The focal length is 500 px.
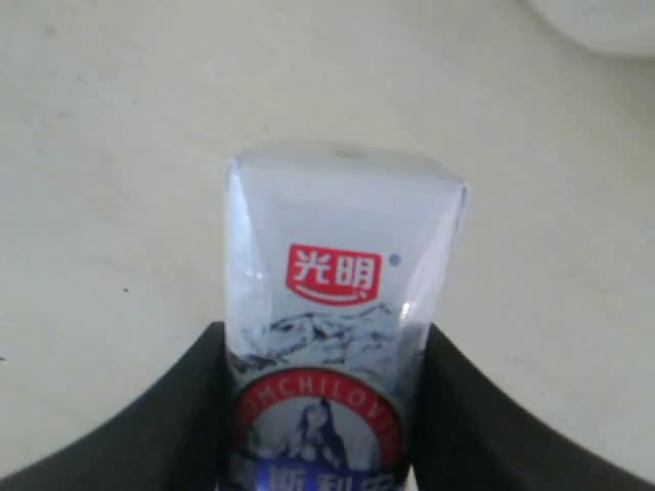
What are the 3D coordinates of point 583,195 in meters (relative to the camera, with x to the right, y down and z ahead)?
(0.096, -0.011, 0.188)

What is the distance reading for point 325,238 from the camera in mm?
88

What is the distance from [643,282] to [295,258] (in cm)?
16.7

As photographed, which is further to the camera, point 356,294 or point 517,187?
point 517,187

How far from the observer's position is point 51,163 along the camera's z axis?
183 mm

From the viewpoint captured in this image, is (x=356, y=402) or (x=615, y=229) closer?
(x=356, y=402)

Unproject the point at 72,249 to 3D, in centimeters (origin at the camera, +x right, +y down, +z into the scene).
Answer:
(-9.4, 0.9, 18.9)

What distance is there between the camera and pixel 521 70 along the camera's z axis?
179 millimetres

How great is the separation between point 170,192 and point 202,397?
11.6 cm

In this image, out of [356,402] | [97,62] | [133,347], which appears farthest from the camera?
[133,347]

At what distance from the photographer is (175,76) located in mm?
177

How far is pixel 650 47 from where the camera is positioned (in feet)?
0.52

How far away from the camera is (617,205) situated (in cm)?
18.9

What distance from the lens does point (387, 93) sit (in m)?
0.18

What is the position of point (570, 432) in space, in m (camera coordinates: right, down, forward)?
(0.099, 0.084, 0.206)

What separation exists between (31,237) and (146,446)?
0.487ft

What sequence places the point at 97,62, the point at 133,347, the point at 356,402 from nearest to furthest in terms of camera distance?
1. the point at 356,402
2. the point at 97,62
3. the point at 133,347

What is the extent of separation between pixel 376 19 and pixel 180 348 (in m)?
0.14

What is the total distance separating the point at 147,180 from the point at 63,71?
46mm

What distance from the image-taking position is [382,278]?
0.09m

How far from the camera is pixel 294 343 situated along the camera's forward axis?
8.9 cm

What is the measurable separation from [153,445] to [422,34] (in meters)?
0.15
